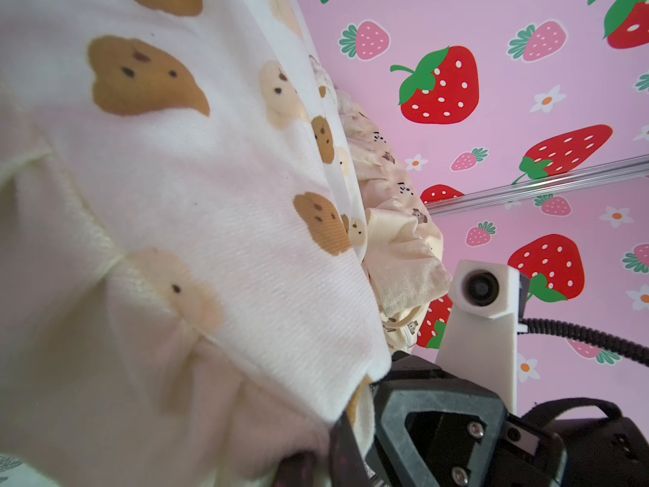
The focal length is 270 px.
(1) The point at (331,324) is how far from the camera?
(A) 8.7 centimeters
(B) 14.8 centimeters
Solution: A
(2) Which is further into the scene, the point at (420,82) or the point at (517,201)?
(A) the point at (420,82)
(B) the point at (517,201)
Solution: B
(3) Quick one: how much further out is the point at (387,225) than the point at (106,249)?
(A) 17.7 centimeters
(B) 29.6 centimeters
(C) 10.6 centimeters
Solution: B
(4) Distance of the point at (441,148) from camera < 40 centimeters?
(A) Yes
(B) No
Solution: B
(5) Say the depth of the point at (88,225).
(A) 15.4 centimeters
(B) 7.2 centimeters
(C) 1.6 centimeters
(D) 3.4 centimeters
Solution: B
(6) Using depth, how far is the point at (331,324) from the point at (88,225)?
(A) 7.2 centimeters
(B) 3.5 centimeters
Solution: A
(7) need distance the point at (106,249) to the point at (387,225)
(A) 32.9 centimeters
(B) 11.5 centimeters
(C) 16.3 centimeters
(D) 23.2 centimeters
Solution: A
